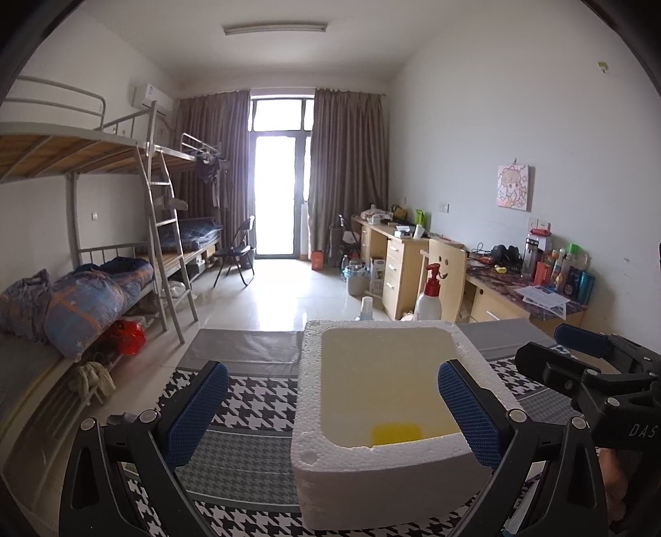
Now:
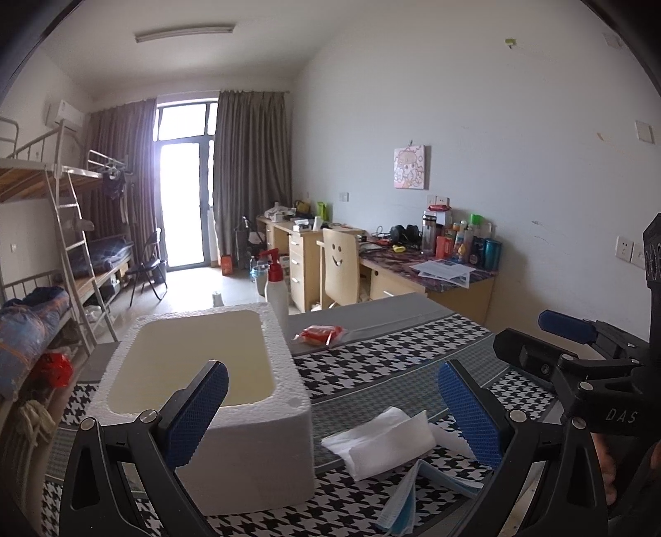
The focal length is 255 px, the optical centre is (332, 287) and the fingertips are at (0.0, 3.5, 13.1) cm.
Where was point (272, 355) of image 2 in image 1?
[487, 379]
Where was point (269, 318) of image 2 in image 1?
[463, 339]
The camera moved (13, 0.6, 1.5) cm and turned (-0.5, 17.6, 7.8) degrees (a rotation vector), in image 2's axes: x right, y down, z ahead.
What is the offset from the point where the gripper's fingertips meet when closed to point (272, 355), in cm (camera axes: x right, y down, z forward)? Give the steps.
Same point in image 1: (487, 379)
Lens distortion: too large to triangulate
Depth by eye ≈ 19.9 cm
Right of the camera ≈ -4.9 cm
Down from the camera ≈ 5.5 cm
Offset = (right, down, depth) − fingertips = (-4.9, 5.5, 19.9) − (0.0, 3.5, 13.1) = (-4.9, 2.0, 6.8) cm
Between the fingers? no
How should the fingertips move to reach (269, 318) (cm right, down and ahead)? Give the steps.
Same point in image 1: (463, 339)
Lens distortion: too large to triangulate
Depth by eye ≈ 25.7 cm
Right of the camera ≈ -6.5 cm
Down from the camera ≈ 3.2 cm
Offset = (right, down, depth) − fingertips = (-6.5, 3.2, 25.7) − (0.0, 3.5, 13.1) = (-6.5, -0.3, 12.6) cm
Between the fingers? no
